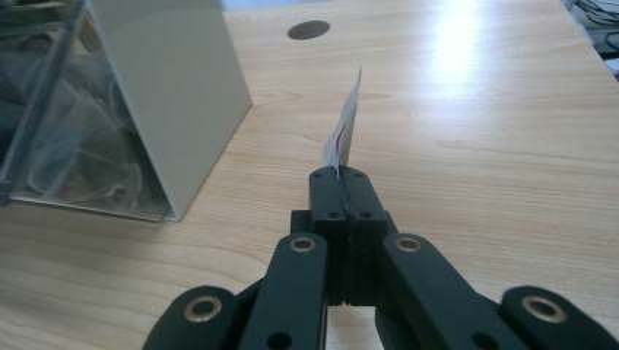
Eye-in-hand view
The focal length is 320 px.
how far away is the point at (384, 142) from the camera in this shot
Reply in plain English.

I'd estimate 21.5 centimetres.

quick check: the table located at (475, 146) or the point at (570, 207) closer to cam? Reply in plain English.

The point at (570, 207) is closer.

Is distance camera to the point at (536, 158) smaller than 10 centimetres? Write 1 for yes and 0 for no.

0

What's the depth to the point at (479, 226)? Reply in plain English.

Estimated at 16.3 centimetres.

Length of the straight line joining the table located at (475, 146) and the point at (570, 207)? Reply in plain English.

Roughly 5.9 centimetres.

